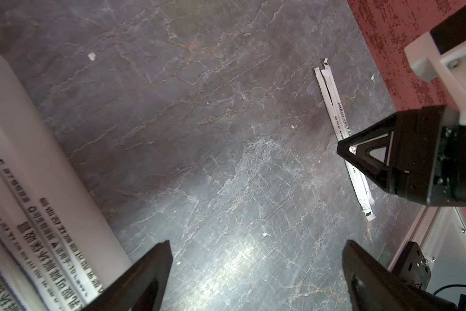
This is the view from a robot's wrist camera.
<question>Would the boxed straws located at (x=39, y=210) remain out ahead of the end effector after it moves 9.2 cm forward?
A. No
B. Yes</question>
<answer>A</answer>
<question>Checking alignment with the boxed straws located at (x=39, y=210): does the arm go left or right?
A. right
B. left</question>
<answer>B</answer>
